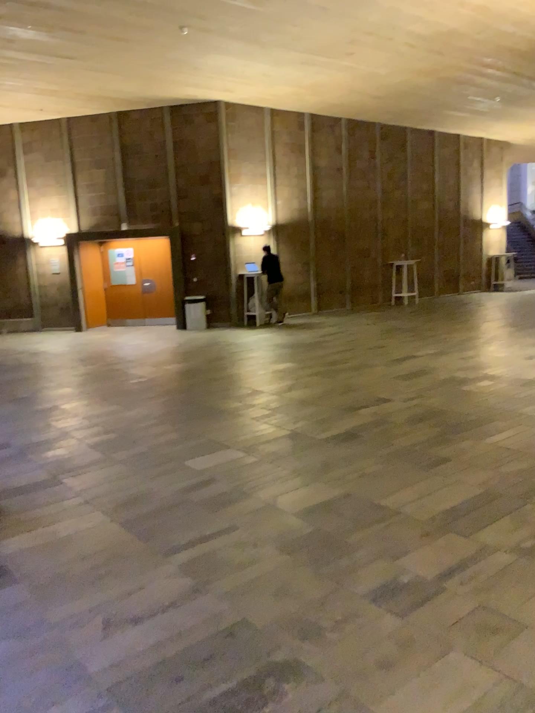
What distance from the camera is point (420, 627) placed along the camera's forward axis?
227cm

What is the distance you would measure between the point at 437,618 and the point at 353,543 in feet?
2.23

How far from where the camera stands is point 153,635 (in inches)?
90.1

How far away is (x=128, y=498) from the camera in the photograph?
3.65 meters

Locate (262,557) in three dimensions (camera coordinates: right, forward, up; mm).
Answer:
(-21, 2854, -1002)

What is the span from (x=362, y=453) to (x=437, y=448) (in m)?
0.55

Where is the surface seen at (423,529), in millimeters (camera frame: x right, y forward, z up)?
(807, 3047, -927)

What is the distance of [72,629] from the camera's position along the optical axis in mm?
2344

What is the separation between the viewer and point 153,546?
3018 mm

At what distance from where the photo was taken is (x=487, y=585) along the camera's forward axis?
251 cm

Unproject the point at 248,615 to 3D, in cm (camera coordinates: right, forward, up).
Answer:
(-7, 239, -107)

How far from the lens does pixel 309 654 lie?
7.00 feet

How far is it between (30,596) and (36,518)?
90 centimetres

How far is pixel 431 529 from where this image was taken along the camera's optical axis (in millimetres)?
3039

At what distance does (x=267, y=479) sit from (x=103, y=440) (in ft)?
5.56

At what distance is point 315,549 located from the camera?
291 cm
